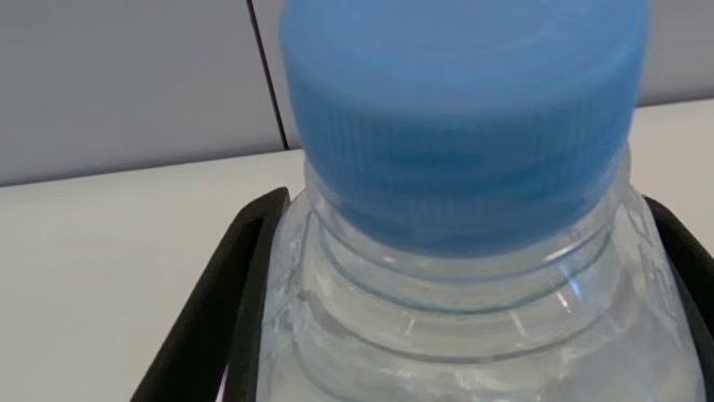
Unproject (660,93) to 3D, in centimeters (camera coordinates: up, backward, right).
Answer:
(8.2, -51.0, 23.1)

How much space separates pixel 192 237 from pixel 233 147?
8.2 cm

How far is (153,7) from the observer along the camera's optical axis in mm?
441

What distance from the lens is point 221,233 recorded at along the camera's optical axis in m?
0.480

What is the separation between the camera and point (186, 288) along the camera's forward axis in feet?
1.477

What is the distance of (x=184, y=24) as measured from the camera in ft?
1.480

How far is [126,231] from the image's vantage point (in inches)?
19.41

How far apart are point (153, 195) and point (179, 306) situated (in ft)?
0.369

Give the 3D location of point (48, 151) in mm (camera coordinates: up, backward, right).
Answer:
(35, -517, -224)

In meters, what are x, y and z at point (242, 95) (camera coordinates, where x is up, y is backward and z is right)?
(0.073, -0.492, -0.079)

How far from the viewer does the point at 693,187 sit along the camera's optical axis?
1.512 feet

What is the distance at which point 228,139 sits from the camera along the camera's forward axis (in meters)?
0.519

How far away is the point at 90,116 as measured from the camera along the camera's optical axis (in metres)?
0.498

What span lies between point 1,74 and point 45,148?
63 millimetres

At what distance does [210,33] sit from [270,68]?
0.045 metres

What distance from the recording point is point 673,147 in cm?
49.1

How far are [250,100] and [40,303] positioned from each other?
194 millimetres
